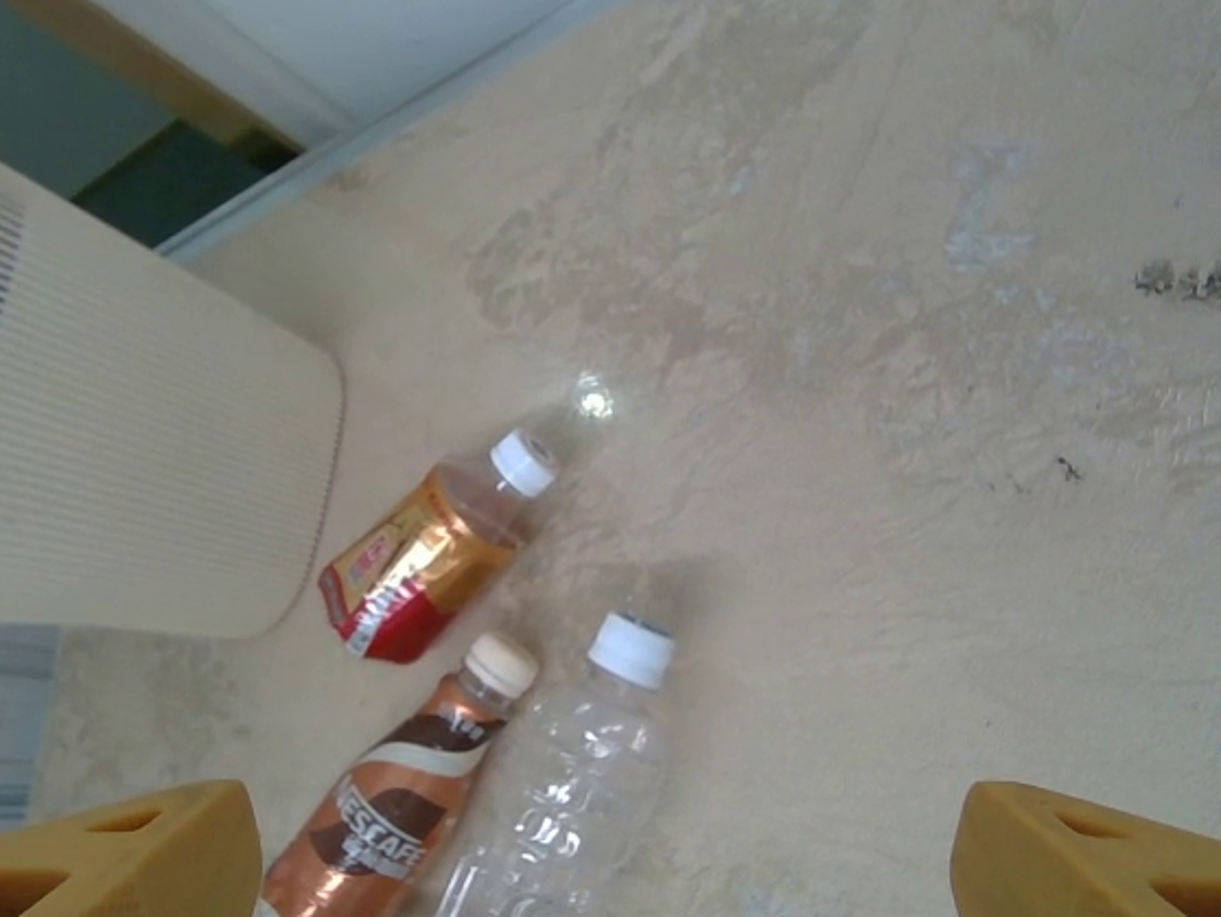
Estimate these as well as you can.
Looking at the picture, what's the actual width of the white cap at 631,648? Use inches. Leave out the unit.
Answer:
1.2
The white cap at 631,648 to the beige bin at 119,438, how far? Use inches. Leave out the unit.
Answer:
11.0
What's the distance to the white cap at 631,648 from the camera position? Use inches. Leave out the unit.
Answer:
13.0
